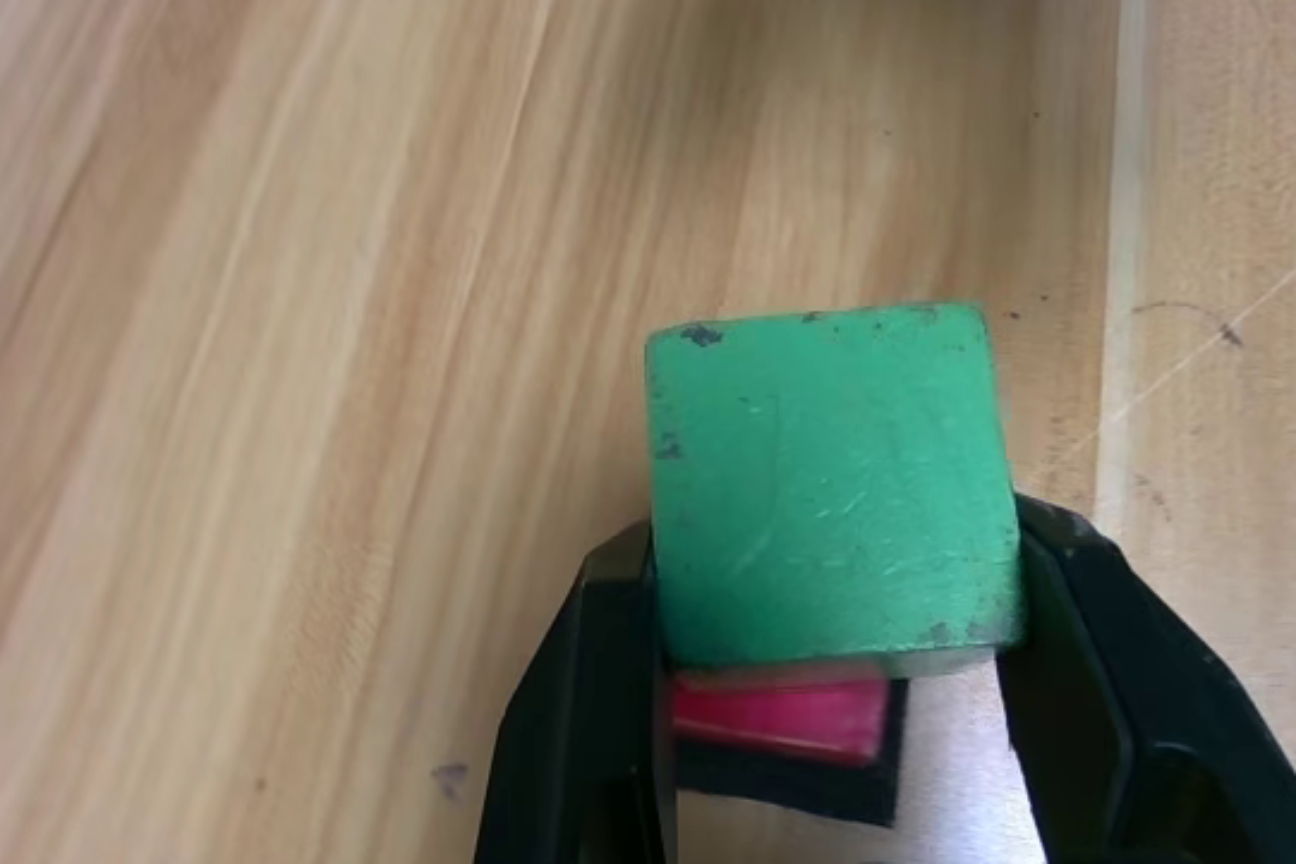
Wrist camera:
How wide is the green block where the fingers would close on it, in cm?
Somewhere near 4.1 cm.
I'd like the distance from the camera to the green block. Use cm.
It's roughly 10.9 cm from the lens.
